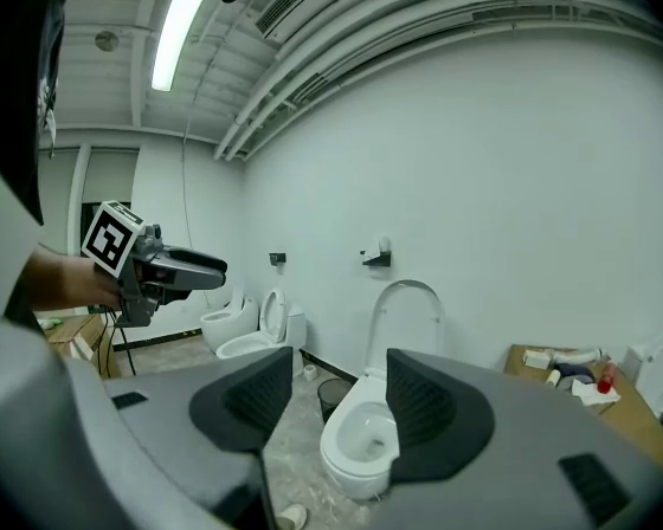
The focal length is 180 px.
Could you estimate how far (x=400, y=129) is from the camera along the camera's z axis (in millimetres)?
935

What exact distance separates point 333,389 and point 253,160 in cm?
289.8

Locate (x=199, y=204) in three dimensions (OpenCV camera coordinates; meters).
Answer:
(-1.847, -0.842, 2.106)

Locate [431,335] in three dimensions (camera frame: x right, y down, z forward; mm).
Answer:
(473, 336, 755)

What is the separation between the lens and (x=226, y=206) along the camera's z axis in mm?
2392

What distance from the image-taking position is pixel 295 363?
1489 millimetres

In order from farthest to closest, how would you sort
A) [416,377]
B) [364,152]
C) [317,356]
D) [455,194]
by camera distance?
1. [317,356]
2. [364,152]
3. [455,194]
4. [416,377]

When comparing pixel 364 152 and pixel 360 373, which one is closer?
pixel 364 152

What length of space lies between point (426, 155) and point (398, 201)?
1.063 feet

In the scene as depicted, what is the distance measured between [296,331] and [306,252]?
0.70 metres

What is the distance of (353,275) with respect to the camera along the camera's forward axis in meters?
1.29

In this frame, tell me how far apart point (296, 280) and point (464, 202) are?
1.51 meters

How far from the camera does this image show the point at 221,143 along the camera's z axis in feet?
5.97

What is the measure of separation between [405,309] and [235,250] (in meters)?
2.52

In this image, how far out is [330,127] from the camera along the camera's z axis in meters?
1.30

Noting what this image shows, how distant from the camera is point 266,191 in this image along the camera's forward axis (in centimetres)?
202.8

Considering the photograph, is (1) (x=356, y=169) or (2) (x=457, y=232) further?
(1) (x=356, y=169)

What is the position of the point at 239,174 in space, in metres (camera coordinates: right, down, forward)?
(-1.457, -1.427, 2.477)

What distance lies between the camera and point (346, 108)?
1.18 metres

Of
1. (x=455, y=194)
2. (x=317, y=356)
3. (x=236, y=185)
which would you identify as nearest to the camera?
(x=455, y=194)

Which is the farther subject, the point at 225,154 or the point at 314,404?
the point at 225,154

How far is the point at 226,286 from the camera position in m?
2.46

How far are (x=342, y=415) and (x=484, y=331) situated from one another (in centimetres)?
82.2
